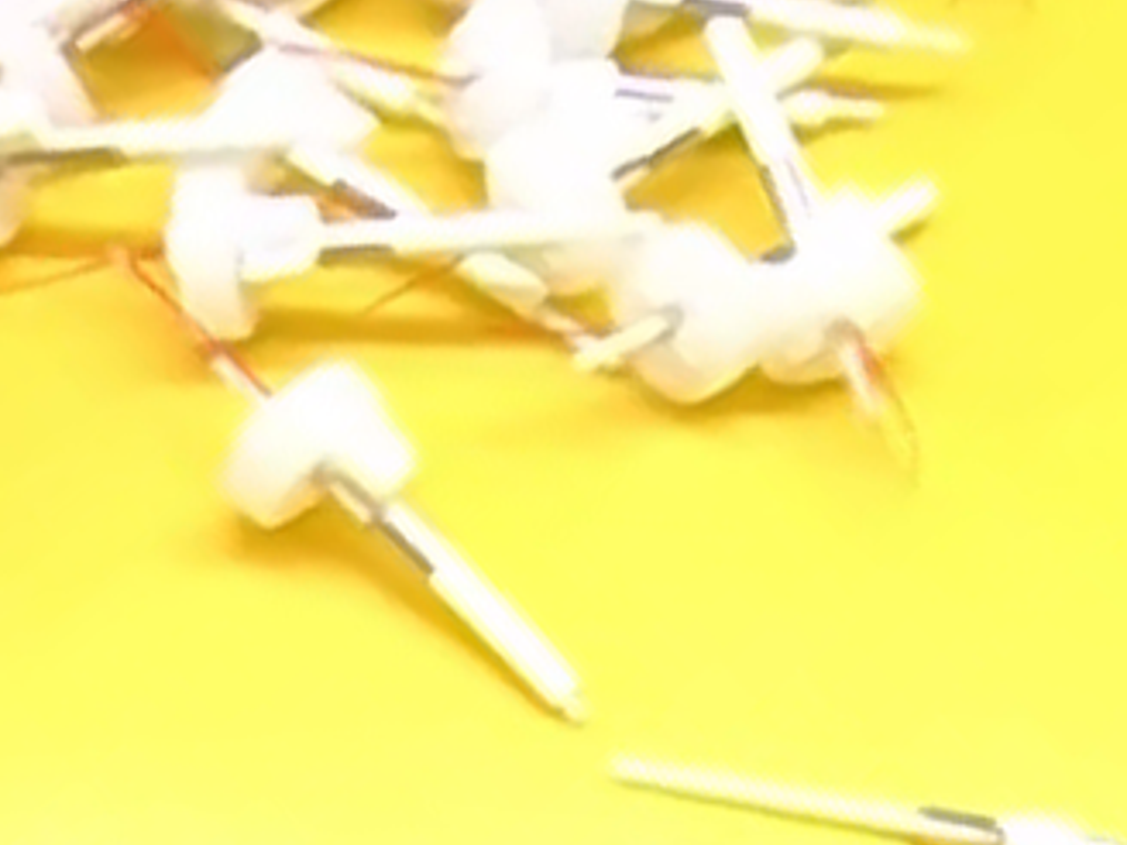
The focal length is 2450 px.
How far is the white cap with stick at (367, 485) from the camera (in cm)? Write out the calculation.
Edge pixels: (316, 368), (568, 725)
Actual span ~ 5.1 cm
Span in the image = sqrt((568 - 316)**2 + (725 - 368)**2) = 437 px
Distance = focal length * actual span / span in the image = 2450 * 5.1 / 437 = 28.6 cm
